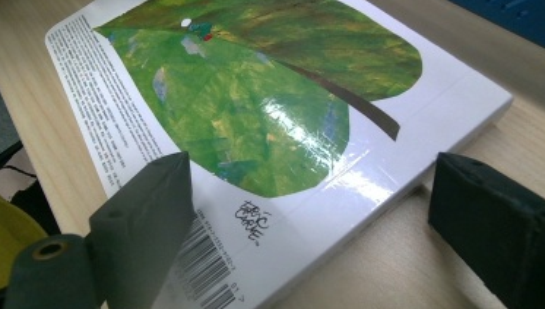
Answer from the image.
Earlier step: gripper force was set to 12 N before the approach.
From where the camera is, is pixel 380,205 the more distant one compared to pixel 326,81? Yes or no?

no

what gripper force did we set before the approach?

12 N

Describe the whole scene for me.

A white book with painted green leaf artwork and a barcode lies on a light wood-look table. Two dark gripper fingers come in from the lower left and the right, on either side of its near end. Part of a blue object shows at the top right, and something yellow is at the lower left edge.

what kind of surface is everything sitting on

Light wood-look tabletop

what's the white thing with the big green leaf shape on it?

A book, back cover up

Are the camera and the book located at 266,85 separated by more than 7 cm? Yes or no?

yes

